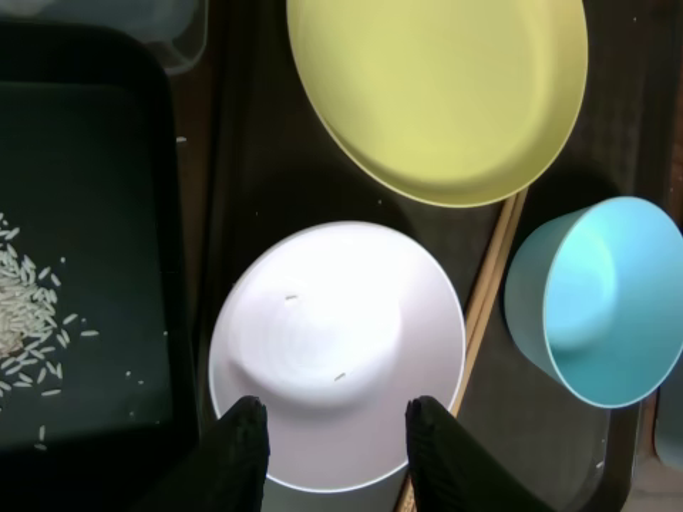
Could you figure out which of the point at (470, 356) and the point at (231, 175) is farther away? Answer in a sentence. -> Depth comparison of the point at (470, 356) and the point at (231, 175): the farther is the point at (470, 356).
Camera-to-point at (367, 168) range, in cm? Answer in a sentence. -> Seen from the camera, the point at (367, 168) lies at a depth of 23.6 cm.
What's the distance between the point at (340, 47) and the point at (367, 168), in cm? Answer in a sentence. -> Between the point at (340, 47) and the point at (367, 168), the distance is 6.5 cm.
Judge whether the point at (648, 249) lies more than 20 cm away from the camera. (yes/no) -> yes
Which of the point at (76, 305) and the point at (340, 47) is at the front, depth-wise? Answer in a sentence. -> Looking at the point at (76, 305) and the point at (340, 47), the camera sits closer to the point at (76, 305).
Give me the depth of the point at (410, 164). Give it in cm. Answer in a sentence. -> From where the picture was taken, the point at (410, 164) is about 25.8 cm away.
